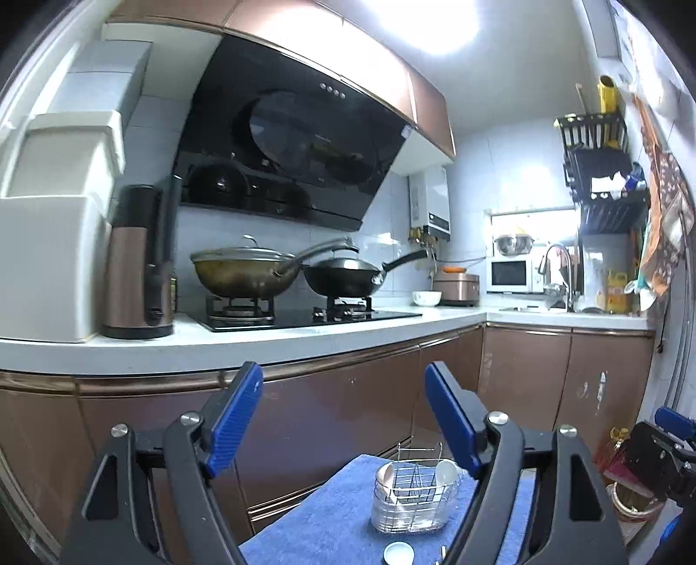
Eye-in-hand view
the holder at 415,496 distance from viewpoint	32.5 centimetres.
measured distance the holder at 415,496 to the point at 368,252	123.2 centimetres.
the point at 291,450 camera depth	47.4 centimetres.
camera range to the point at 489,171	161.2 centimetres.
the point at 218,154 z-depth	71.8 centimetres.
